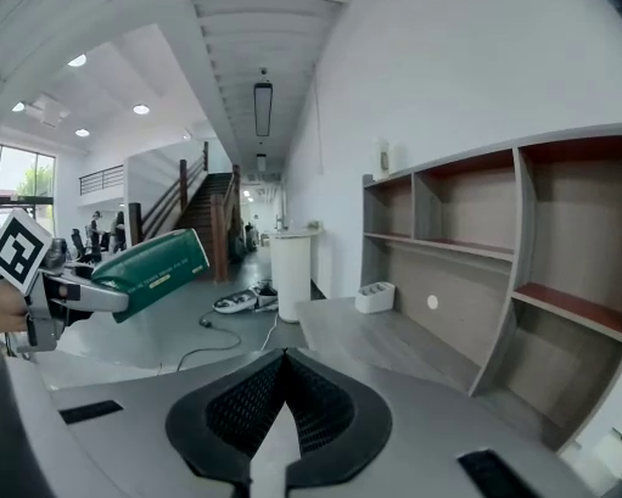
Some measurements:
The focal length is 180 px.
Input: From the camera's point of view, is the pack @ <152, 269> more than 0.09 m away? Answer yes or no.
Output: Yes.
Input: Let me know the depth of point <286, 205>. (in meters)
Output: 4.008 m.
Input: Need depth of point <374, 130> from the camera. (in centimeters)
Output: 88.9 cm.
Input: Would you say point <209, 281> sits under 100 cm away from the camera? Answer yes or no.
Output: No.
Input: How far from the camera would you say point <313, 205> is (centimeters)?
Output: 212.2 cm.
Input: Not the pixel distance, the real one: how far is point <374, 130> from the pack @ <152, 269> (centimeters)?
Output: 111.2 cm.
